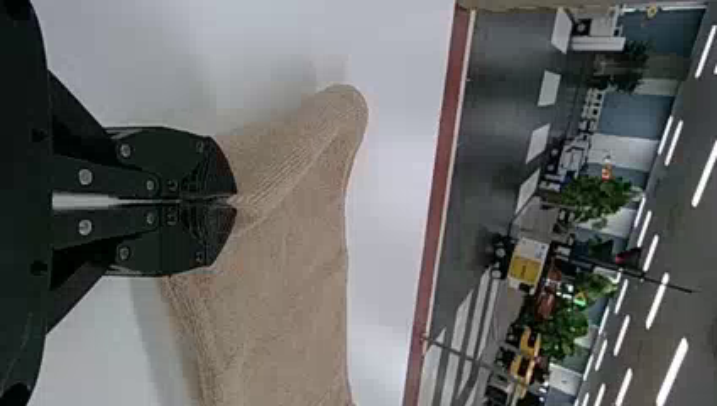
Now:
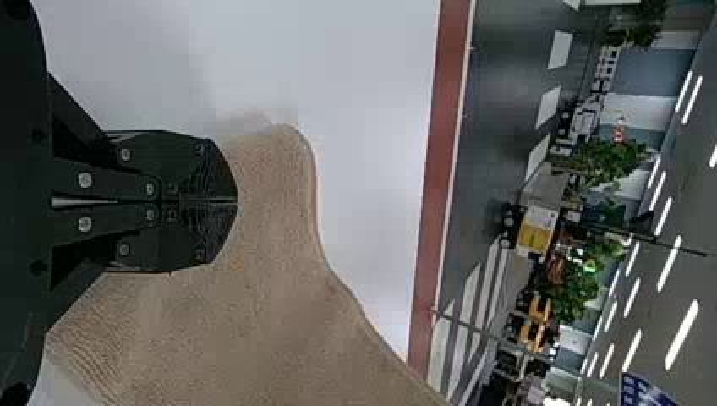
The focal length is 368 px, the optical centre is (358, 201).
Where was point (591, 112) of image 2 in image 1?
[579, 150]
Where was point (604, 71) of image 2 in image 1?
[590, 112]
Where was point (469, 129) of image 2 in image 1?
[463, 158]
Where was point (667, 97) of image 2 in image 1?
[650, 139]
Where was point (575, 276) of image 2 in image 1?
[565, 312]
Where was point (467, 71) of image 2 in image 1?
[463, 102]
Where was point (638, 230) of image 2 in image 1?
[626, 265]
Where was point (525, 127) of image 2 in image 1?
[516, 162]
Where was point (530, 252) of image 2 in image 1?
[521, 284]
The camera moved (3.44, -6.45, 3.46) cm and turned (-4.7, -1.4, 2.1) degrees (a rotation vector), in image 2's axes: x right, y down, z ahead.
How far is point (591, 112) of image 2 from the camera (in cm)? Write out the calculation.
In image 1: (579, 150)
Lens distortion: small
Without the rotation = (579, 150) rotated by (4.7, 1.4, -2.1) degrees = (592, 109)
Disparity in y = 109 - 112 = -3 px, too small to triangulate
Depth ≈ 803.5 cm
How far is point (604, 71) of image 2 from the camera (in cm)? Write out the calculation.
In image 1: (590, 112)
Lens distortion: small
Without the rotation = (590, 112) rotated by (4.7, 1.4, -2.1) degrees = (605, 69)
Disparity in y = 69 - 71 = -2 px, too small to triangulate
Depth ≈ 1205.2 cm
